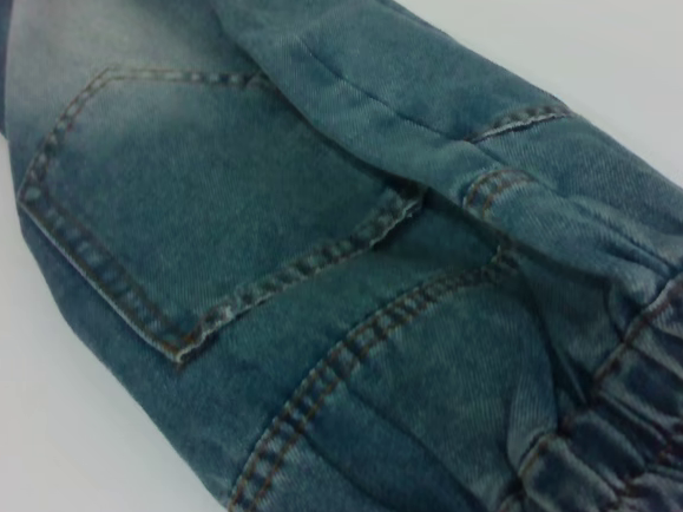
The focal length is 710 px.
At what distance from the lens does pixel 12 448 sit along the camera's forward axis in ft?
0.86

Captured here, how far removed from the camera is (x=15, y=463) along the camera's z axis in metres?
0.26

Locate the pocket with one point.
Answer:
[210,207]

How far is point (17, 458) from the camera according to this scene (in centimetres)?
25.9

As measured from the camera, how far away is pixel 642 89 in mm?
300

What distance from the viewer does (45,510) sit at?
0.25 metres

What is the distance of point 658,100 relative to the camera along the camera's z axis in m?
0.30

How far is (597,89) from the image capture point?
30.4 cm

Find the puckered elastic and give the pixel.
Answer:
(634, 419)
